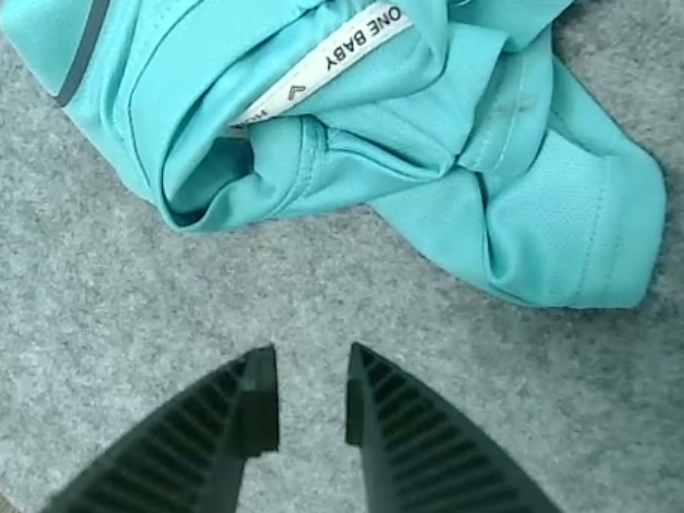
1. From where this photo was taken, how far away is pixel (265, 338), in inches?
The camera is 9.0 inches from pixel (265, 338).
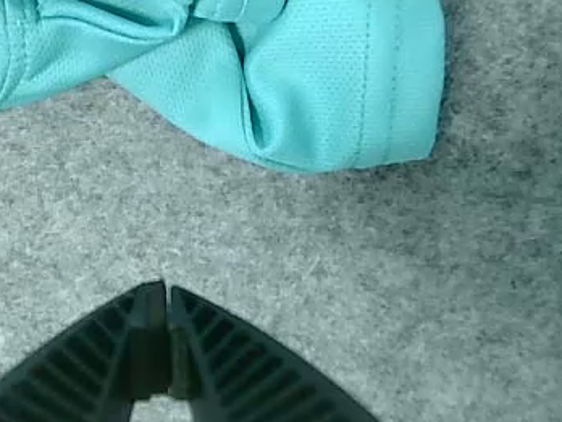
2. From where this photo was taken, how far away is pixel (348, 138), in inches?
The camera is 6.9 inches from pixel (348, 138).
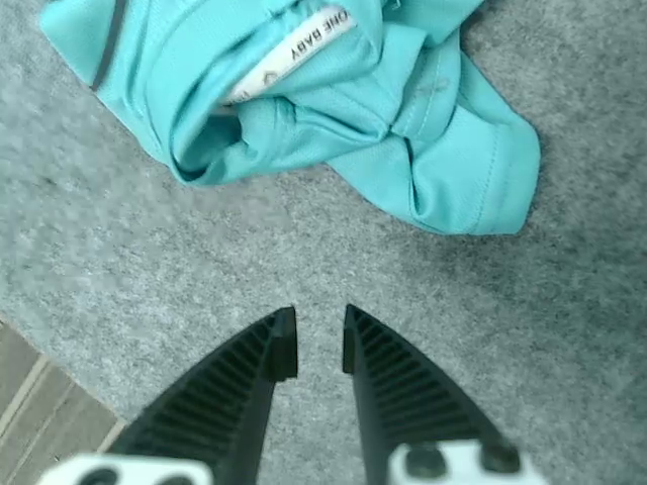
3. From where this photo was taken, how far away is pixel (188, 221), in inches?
The camera is 8.7 inches from pixel (188, 221).
